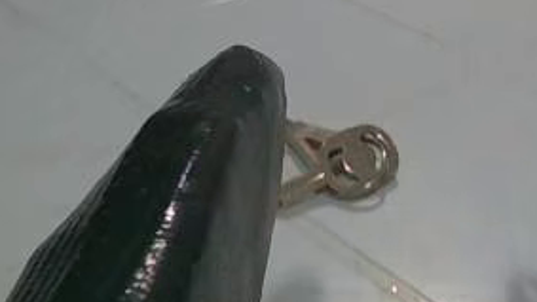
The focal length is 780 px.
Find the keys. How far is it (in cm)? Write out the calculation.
Pixel: (340, 160)
Edge pixels: (298, 167), (394, 172)
Size in pixels = √((394 - 298)² + (172 - 167)²) = 96 px
Real size ≈ 3.2 cm
Distance from the camera = focal length × real size / size in pixels = 780 × 3.2 / 96 = 26.0 cm
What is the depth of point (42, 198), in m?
0.236
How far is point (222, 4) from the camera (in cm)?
36.1
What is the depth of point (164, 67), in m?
0.308
